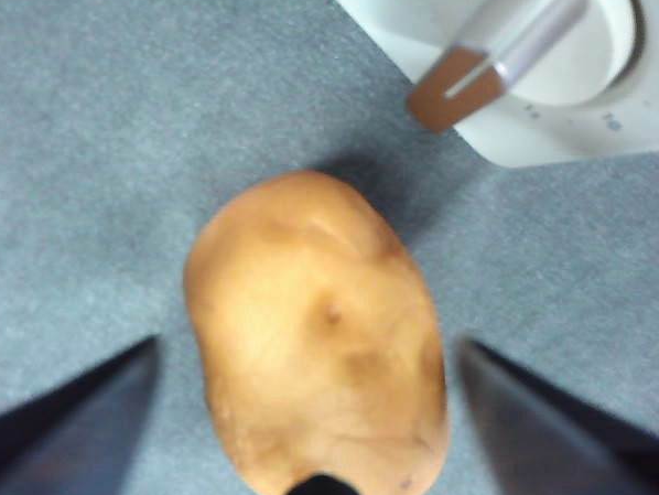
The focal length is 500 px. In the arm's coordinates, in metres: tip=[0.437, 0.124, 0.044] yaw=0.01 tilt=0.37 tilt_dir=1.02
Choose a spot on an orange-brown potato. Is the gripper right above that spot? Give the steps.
Orange-brown potato: at (317, 331)
Going straight down, the gripper lands at: (314, 346)
Offset right in the image ≈ -0.006 m
Offset up in the image ≈ 0.011 m
Image right, in the arm's axes = (cos(yaw), sin(yaw)) = (cos(0.01), sin(0.01)) = (1.000, 0.010)
Image up, in the arm's axes = (-sin(yaw), cos(yaw)) = (-0.010, 1.000)
Move = offset right · image right + offset up · image up = -0.006 · (1.000, 0.010) + 0.011 · (-0.010, 1.000) = (-0.006, 0.011) m
Target = tip + move = (0.437, 0.124) + (-0.006, 0.011) = (0.431, 0.135) m
Length of the move = √((-0.006)² + 0.011²) = 0.013 m
Lined up (within 0.02 m)? 0.013 < 0.02, so yes
